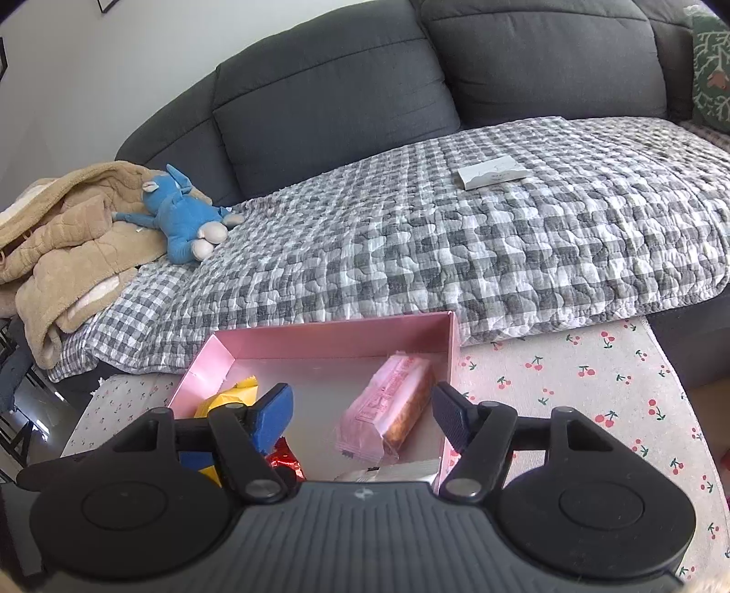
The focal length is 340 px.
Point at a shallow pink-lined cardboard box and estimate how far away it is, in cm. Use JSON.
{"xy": [328, 361], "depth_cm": 31.8}
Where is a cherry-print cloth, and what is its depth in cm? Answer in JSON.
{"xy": [612, 371], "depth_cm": 20.7}
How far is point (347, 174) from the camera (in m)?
0.64
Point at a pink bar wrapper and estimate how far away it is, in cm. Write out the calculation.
Pixel: (378, 421)
Edges: (362, 393), (415, 423)
Span in the image = √((415 - 362)² + (423 - 393)²) = 61 px
Physical span ≈ 4.3 cm
Depth = focal length · physical span / span in the image = 340 · 4.3 / 61 = 24.0 cm
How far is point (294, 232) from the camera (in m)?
0.47
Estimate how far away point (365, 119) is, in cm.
65.6
